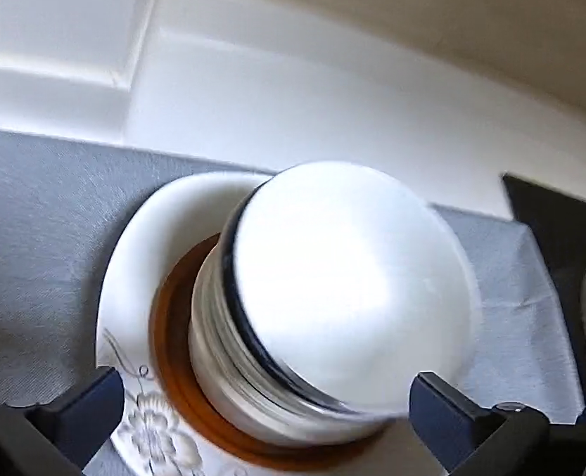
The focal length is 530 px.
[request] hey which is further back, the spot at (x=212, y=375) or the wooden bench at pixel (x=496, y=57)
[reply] I can't see the wooden bench here.
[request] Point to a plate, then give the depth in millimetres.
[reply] (x=132, y=289), 271 millimeters
